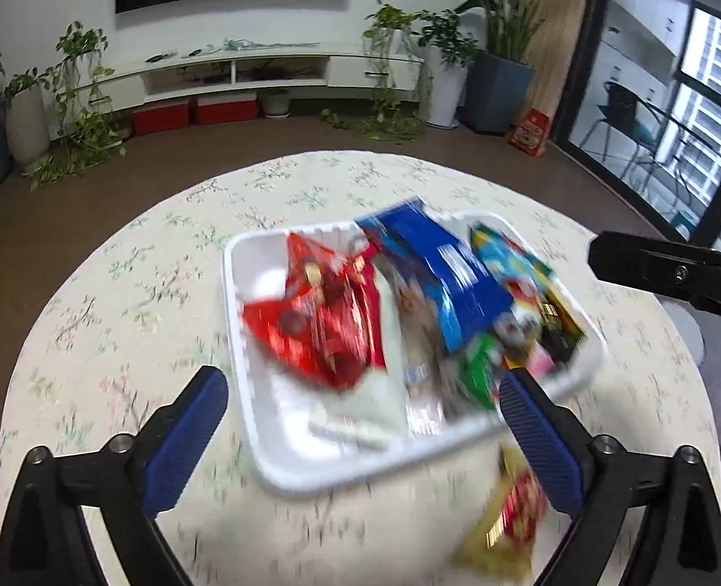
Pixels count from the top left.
**Question:** What is the depth value of the white pack at (379, 402)? I need it in mm.
**Answer:** ~170 mm.

**Question:** What is the depth value of the blue pack at (446, 279)? I need it in mm.
**Answer:** ~171 mm.

**Question:** What is the depth value of the green pack at (477, 374)? I need it in mm.
**Answer:** ~169 mm.

**Question:** What is the depth value of the round counter at (110, 273)? I need it in mm.
**Answer:** ~232 mm.

**Question:** What is the depth value of the light-blue pack at (505, 256)? I need it in mm.
**Answer:** ~204 mm.

**Question:** What is the depth value of the red pack at (317, 318)? I need it in mm.
**Answer:** ~179 mm.

**Question:** Which is at a greater distance from the camera, the surface at (621, 326) or the tray at (242, 340)?
**Answer:** The surface at (621, 326).

